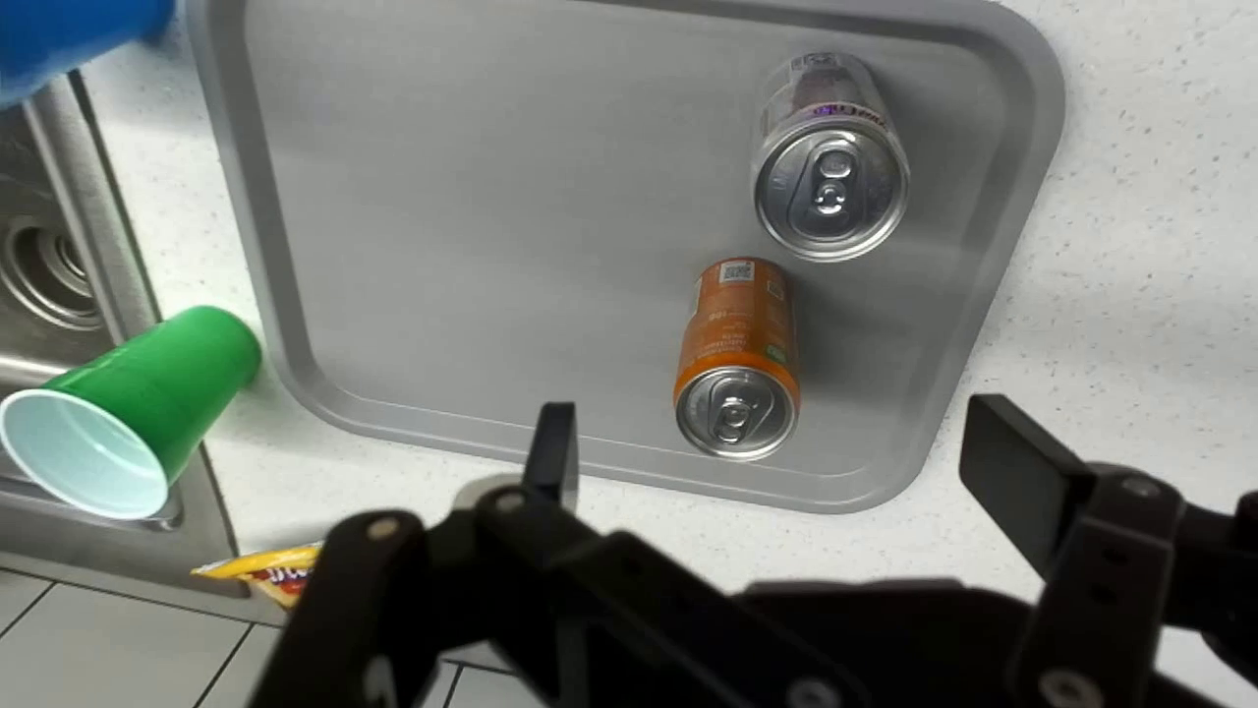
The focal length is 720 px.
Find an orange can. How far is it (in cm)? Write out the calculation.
Location: (737, 345)
Endpoints: (679, 359), (797, 359)
Size in pixels = 797 − 679 = 118 px
Real size ≈ 5.3 cm
Depth = focal length × real size / size in pixels = 720 × 5.3 / 118 = 32.3 cm
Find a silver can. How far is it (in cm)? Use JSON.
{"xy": [831, 162], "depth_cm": 24.9}
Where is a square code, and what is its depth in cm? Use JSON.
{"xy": [736, 270], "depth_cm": 37.3}
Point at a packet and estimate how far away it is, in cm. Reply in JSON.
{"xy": [270, 569], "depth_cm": 59.0}
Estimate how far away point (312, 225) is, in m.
0.419
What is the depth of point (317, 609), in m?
0.088
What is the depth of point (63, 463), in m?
0.416
